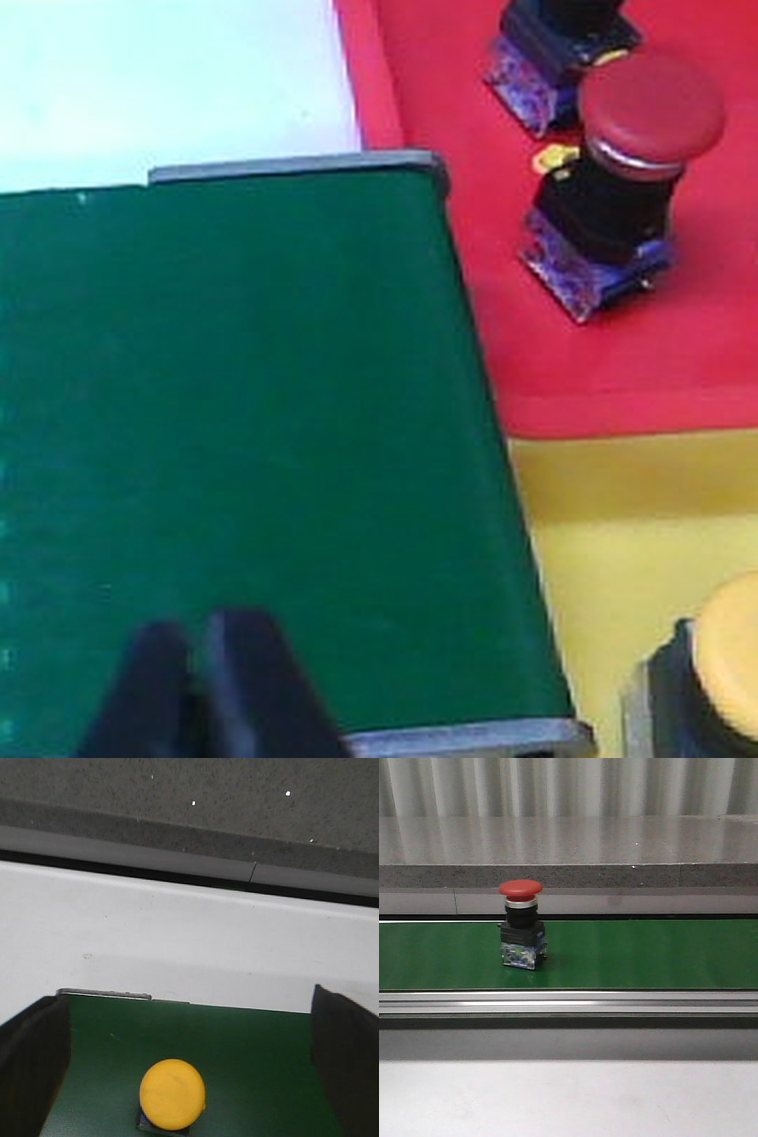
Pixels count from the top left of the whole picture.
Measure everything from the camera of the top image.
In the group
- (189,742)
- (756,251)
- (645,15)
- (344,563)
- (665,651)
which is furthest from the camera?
(645,15)

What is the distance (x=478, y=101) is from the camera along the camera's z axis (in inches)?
18.98

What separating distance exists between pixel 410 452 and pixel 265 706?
0.23 m

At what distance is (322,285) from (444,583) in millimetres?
82

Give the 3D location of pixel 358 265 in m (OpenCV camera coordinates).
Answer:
(-0.005, -0.028, 0.351)

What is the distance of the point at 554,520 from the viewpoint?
39.4cm

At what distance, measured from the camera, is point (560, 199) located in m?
0.41

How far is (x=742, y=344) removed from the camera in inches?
17.13

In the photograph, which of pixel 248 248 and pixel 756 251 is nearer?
pixel 248 248

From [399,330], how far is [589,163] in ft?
0.28

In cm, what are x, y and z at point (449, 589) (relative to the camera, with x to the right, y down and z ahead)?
(1.5, 4.5, 30.8)

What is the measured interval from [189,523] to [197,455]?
0.02 meters

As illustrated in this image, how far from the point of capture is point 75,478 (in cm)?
30.9

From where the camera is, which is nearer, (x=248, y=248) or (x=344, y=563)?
(x=344, y=563)

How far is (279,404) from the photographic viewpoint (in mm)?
327

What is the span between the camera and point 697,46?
508 millimetres

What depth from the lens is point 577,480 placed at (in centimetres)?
38.6
